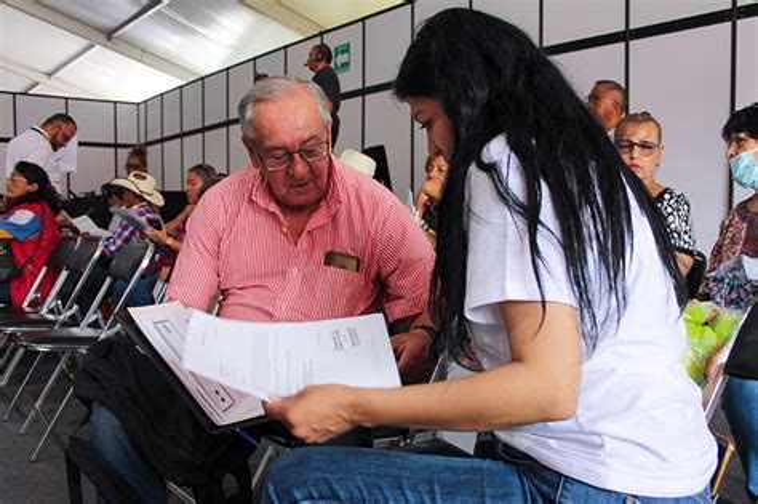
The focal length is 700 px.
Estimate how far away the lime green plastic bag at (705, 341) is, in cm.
139.6
